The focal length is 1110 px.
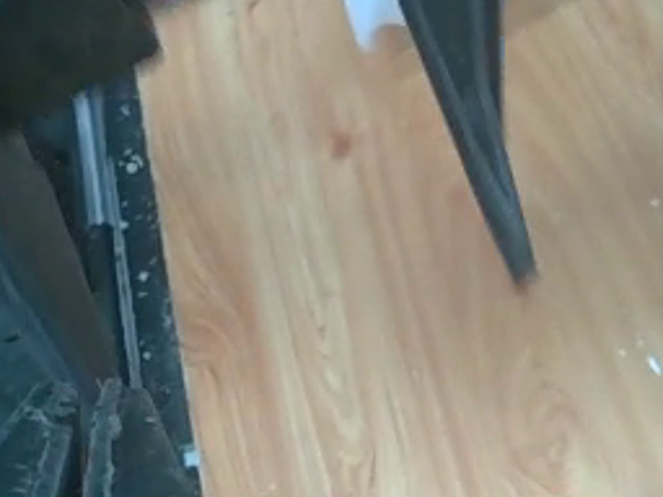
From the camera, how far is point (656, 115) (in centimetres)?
50.4

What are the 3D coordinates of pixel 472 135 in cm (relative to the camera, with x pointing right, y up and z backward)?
(2.4, 2.0, -20.5)

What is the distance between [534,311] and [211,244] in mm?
187

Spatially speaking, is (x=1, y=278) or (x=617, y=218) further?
(x=617, y=218)

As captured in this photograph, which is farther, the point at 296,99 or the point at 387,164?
the point at 296,99

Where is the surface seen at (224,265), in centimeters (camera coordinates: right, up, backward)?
(-5.8, -0.9, -59.0)

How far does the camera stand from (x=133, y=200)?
64.8 cm

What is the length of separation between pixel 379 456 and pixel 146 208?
22.2 cm

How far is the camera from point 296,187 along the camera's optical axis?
58.8 centimetres

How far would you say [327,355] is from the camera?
53.3 cm

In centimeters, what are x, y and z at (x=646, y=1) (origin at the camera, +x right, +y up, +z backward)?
(13.6, 10.9, -53.0)

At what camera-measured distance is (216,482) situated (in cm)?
53.5

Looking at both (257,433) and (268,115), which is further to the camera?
(268,115)

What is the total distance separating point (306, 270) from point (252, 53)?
155mm

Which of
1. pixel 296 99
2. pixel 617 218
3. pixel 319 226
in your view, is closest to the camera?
pixel 617 218

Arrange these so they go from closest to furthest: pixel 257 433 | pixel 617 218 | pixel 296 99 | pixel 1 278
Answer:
pixel 1 278, pixel 617 218, pixel 257 433, pixel 296 99

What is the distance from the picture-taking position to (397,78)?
1.913 feet

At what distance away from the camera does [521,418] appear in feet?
1.554

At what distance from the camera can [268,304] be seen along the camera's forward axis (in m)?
0.564

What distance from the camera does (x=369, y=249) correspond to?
21.54 inches

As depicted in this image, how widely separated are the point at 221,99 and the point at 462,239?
189 mm

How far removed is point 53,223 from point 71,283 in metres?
0.016

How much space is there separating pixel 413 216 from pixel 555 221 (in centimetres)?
6.9
